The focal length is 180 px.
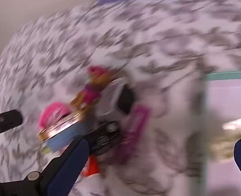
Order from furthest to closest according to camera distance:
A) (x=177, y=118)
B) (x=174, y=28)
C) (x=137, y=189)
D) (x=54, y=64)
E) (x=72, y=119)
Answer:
1. (x=54, y=64)
2. (x=174, y=28)
3. (x=72, y=119)
4. (x=177, y=118)
5. (x=137, y=189)

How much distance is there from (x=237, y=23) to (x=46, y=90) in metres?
0.375

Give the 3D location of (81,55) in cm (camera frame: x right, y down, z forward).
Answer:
(-8.4, -8.5, 35.1)

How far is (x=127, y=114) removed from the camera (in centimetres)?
23.5

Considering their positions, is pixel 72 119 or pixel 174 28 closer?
pixel 72 119

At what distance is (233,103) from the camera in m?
0.183

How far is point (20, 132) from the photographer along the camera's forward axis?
1.041ft

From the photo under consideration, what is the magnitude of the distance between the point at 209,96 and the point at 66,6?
0.541m

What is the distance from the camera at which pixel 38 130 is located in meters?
0.298

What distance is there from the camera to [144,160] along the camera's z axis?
203 millimetres

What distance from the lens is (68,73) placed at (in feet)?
1.108

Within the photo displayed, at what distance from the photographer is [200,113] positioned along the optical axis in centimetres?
20.0

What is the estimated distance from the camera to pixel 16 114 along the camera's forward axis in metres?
0.178

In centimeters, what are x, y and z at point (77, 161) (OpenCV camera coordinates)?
(-2.7, 3.8, 9.9)

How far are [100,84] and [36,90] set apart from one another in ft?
0.622

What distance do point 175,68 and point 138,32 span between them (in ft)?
0.385

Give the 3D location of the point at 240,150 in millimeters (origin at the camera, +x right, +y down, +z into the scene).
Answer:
(70, 34, 84)

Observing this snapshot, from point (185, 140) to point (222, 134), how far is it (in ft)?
0.147

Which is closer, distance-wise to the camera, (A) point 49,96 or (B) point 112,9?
(A) point 49,96

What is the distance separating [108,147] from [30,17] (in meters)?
0.697

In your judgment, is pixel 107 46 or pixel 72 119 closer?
pixel 72 119

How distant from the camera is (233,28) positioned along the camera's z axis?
237mm

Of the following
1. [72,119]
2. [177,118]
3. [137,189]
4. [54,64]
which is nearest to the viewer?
[137,189]
